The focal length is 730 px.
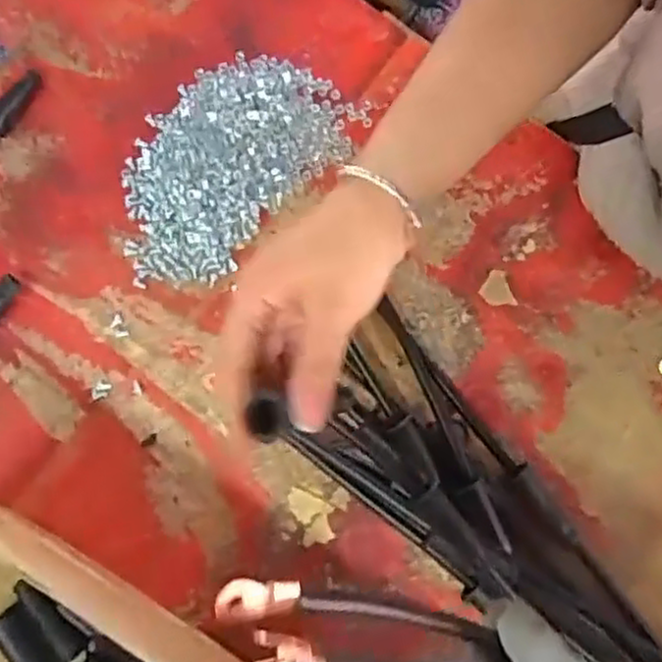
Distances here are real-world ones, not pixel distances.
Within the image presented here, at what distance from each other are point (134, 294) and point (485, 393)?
0.943 feet

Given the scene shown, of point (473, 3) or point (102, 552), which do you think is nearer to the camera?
point (473, 3)

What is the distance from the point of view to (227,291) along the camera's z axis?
58.5 centimetres

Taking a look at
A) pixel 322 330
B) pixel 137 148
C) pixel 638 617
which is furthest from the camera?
pixel 137 148

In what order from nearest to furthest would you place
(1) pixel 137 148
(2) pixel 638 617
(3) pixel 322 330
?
(3) pixel 322 330, (2) pixel 638 617, (1) pixel 137 148

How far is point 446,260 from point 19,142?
1.221 feet

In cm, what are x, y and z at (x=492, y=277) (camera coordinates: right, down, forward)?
(13.1, -4.5, 58.6)

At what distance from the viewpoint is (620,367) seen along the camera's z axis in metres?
0.58

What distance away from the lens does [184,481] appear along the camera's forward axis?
0.57m

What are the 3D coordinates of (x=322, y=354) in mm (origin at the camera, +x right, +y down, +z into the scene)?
(-4, 9, 346)

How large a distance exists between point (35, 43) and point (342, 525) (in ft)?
1.56

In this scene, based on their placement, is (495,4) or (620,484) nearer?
(495,4)

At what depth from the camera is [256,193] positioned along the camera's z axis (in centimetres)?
58.8

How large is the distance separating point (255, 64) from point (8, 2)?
0.23m

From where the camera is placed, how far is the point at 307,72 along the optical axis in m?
0.61

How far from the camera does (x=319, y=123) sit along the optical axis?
0.60m

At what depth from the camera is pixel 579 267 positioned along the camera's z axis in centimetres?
58.5

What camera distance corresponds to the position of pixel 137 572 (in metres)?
0.55

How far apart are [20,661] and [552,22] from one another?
0.51 meters

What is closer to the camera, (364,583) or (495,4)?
(495,4)

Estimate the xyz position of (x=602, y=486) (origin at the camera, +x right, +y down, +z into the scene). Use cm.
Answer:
(20.3, 11.2, 56.3)

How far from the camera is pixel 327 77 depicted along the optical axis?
2.006ft

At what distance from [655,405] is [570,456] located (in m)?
0.08
